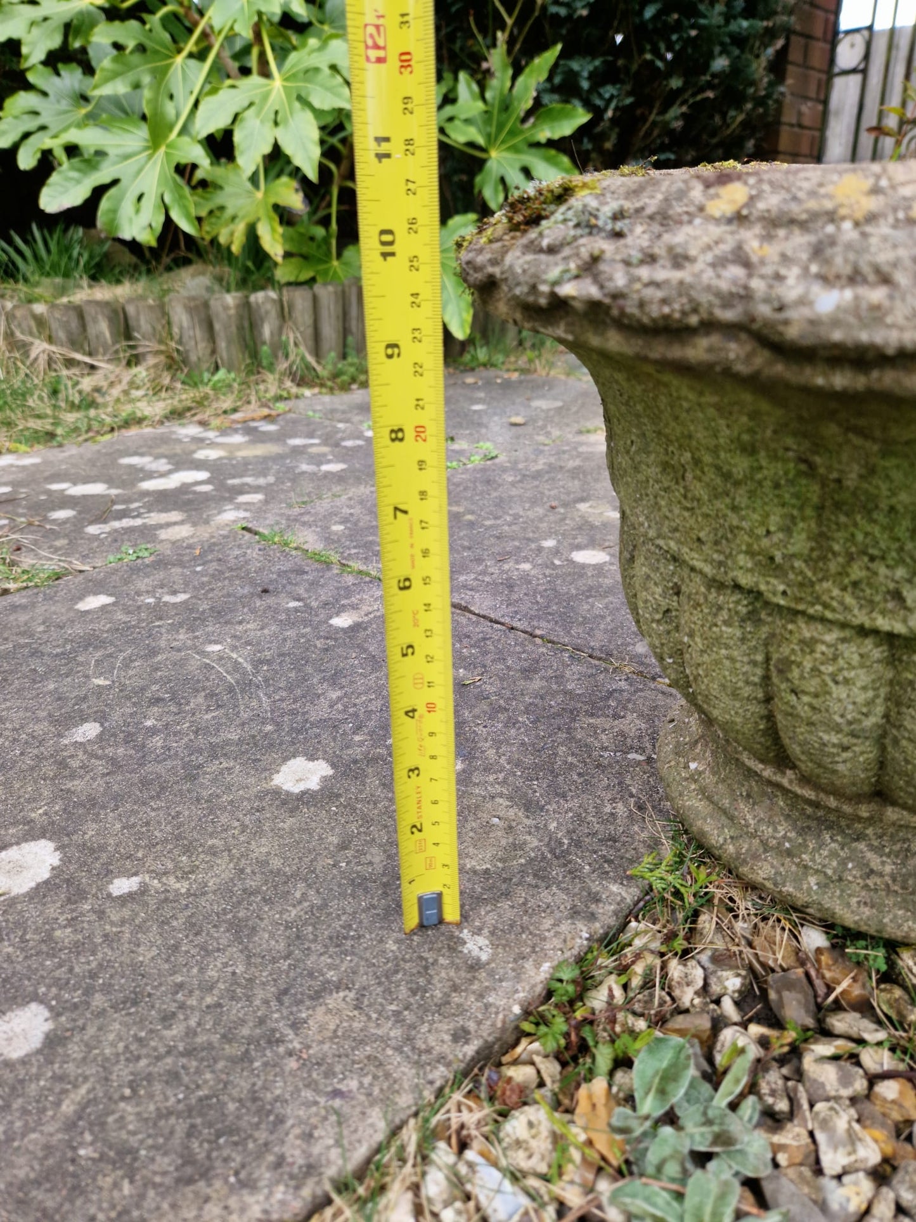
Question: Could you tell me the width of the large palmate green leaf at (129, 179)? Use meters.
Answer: About 0.21 meters

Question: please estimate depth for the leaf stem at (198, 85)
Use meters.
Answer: About 1.86 meters

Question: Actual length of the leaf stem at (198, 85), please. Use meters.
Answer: About 0.20 meters

